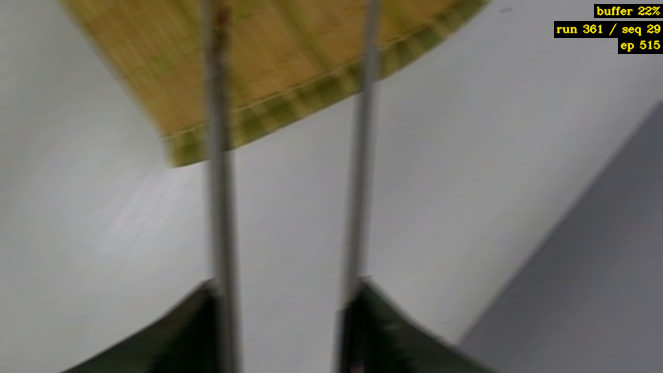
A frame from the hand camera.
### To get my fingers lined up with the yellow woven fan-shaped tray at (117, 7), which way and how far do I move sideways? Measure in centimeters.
7.1 cm to the left

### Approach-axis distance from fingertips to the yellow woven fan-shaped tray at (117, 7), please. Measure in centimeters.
12.2 cm

